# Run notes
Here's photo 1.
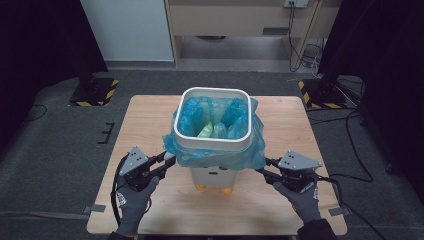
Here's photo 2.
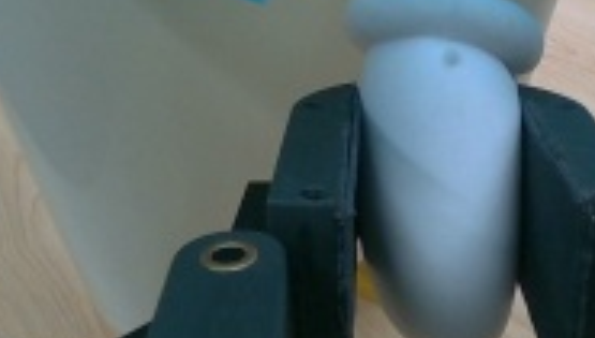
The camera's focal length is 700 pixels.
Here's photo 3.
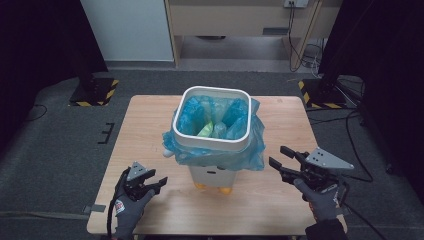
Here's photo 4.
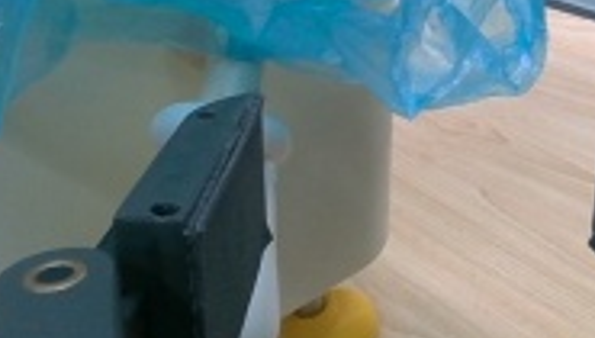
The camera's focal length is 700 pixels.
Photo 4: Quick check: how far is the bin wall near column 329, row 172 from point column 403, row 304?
About 14.2 cm apart.
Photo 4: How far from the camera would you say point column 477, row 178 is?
It's 41.2 cm away.
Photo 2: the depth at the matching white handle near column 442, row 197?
Around 8.9 cm.
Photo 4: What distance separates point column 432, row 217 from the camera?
It's 39.1 cm away.
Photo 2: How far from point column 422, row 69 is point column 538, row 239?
Looks like 2.7 cm.
